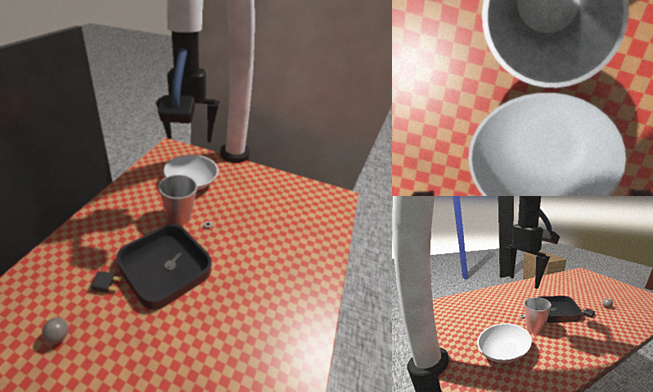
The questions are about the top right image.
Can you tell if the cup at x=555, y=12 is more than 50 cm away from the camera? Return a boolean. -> false
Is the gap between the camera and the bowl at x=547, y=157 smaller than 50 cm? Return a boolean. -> true
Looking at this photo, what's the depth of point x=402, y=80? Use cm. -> About 30.0 cm from the camera.
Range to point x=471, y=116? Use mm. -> I'd say 314 mm.
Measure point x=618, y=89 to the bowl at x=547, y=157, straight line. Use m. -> 0.101 m or so.
